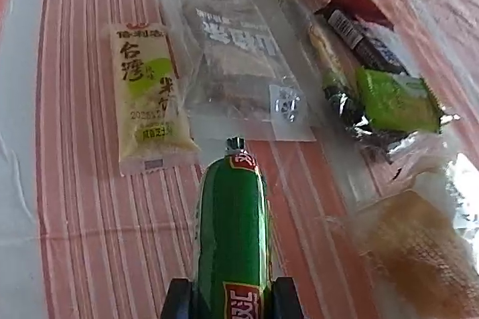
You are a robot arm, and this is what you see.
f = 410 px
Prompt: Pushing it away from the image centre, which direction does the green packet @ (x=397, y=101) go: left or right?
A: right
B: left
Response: A

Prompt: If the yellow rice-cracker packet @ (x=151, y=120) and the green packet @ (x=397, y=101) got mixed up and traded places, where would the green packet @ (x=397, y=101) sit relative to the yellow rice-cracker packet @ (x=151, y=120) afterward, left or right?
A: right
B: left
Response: B

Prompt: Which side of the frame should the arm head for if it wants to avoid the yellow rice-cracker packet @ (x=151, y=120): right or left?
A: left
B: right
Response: B

